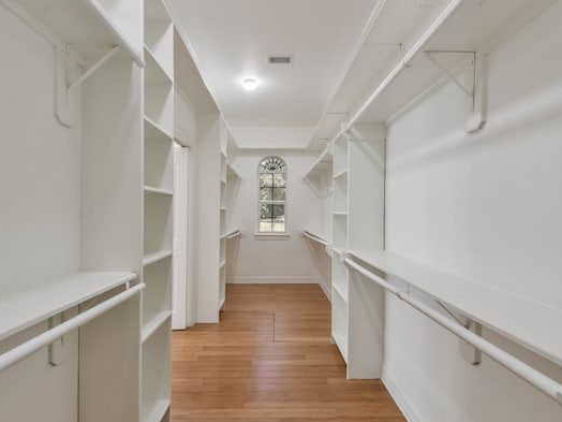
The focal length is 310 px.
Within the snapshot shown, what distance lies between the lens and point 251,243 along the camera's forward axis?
221 inches

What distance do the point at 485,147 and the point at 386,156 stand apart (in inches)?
44.2

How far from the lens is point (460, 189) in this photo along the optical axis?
56.5 inches

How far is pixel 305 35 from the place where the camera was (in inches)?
106

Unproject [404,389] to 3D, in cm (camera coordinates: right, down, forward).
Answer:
(78, 112, 200)

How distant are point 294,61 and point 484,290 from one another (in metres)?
2.75

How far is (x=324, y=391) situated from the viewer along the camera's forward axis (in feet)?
7.19

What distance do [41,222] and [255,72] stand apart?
2.83m

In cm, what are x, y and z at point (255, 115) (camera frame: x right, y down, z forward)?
(-41, -152, 499)

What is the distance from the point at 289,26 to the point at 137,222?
2.07 m

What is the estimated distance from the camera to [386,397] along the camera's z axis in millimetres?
2132

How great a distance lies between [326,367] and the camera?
99.6 inches

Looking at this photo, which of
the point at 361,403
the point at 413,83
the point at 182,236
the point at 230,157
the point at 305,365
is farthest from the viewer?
the point at 230,157

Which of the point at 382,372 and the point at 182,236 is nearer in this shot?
the point at 382,372

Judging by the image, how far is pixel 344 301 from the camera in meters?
2.77

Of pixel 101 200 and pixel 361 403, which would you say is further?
pixel 361 403

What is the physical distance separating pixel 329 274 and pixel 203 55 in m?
3.38

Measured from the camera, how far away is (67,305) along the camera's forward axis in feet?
2.92

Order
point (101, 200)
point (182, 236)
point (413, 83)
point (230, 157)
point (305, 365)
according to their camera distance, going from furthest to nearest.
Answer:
point (230, 157) → point (182, 236) → point (305, 365) → point (413, 83) → point (101, 200)

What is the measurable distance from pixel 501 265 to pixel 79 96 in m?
1.84

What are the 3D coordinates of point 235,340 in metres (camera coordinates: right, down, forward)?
(-0.44, 1.26, 3.03)

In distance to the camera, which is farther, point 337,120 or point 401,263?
point 337,120

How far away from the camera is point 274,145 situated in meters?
5.29
